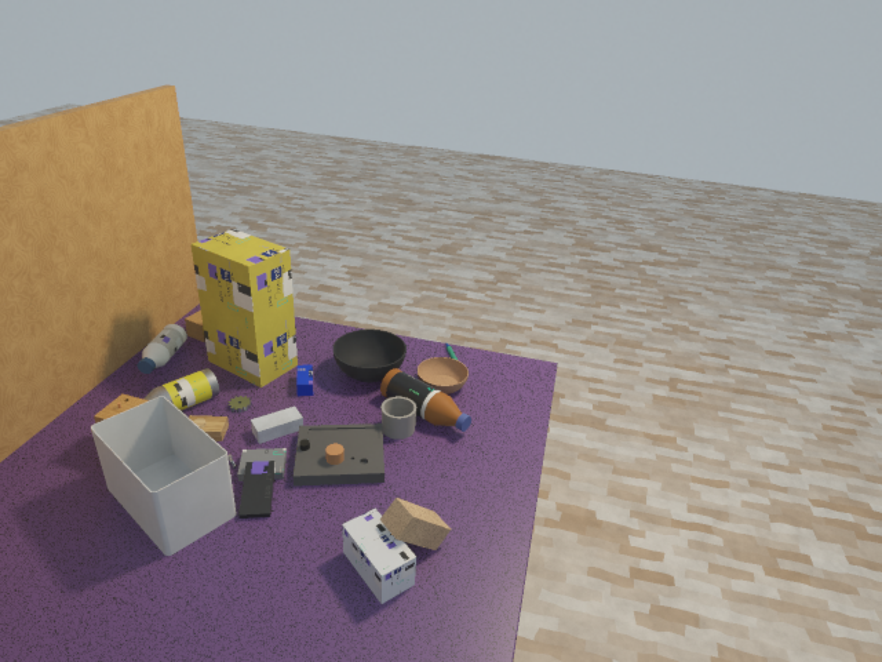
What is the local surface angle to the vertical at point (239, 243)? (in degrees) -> 90°.
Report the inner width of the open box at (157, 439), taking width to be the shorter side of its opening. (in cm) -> 10.8 centimetres.
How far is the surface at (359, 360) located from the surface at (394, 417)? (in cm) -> 25.3 centimetres.
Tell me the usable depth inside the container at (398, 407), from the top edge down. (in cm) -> 3.9 centimetres.
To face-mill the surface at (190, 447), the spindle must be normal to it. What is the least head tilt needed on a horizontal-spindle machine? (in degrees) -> 0°.
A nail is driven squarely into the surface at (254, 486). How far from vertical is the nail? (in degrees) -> 10°.
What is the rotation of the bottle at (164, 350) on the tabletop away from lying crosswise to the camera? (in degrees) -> 84°.
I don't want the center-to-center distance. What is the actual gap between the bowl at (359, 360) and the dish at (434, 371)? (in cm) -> 3.1 centimetres.
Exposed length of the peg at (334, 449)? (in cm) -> 2.0 centimetres.
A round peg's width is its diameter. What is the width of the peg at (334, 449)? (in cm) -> 2.9 centimetres.
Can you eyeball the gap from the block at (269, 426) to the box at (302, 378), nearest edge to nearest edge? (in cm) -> 6.4 centimetres.
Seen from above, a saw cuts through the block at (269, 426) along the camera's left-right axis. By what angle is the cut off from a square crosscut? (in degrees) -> 55°.
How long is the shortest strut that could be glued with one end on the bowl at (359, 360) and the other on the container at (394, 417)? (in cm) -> 8.2 centimetres.
